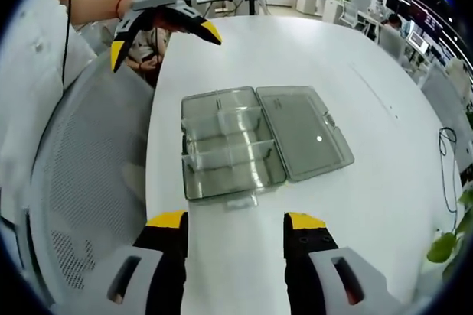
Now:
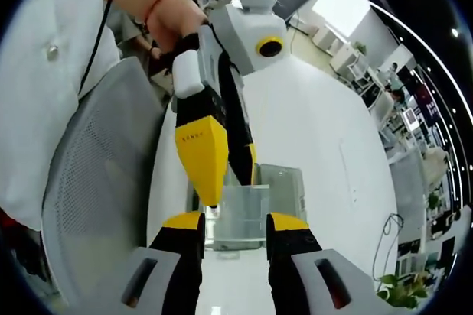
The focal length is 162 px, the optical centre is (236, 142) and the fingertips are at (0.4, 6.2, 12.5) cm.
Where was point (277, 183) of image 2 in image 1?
[287, 105]
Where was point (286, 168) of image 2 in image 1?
[293, 87]
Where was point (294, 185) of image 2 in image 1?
[309, 102]
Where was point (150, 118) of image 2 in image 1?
[143, 102]
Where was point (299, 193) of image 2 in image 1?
[320, 109]
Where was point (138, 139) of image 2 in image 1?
[131, 120]
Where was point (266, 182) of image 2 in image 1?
[272, 105]
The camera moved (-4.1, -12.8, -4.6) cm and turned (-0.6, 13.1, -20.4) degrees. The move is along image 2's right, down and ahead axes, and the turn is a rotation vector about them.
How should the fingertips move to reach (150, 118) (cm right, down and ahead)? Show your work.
Match in image 1: (143, 102)
Lens distortion: too large to triangulate
Estimated depth ≈ 29.2 cm
Right of the camera ≈ -17.3 cm
Down from the camera ≈ -4.7 cm
Offset = (right, down, depth) − fingertips = (-17.3, -4.7, 29.2) − (0.4, 6.2, 12.5) = (-17.7, -10.9, 16.7) cm
Between the fingers? no
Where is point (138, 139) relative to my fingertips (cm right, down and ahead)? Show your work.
Match in image 1: (131, 120)
Lens distortion: too large to triangulate
Estimated depth ≈ 26.6 cm
Right of the camera ≈ -18.3 cm
Down from the camera ≈ -0.5 cm
Offset = (right, down, depth) − fingertips = (-18.3, -0.5, 26.6) − (0.4, 6.2, 12.5) = (-18.7, -6.7, 14.1) cm
Between the fingers? no
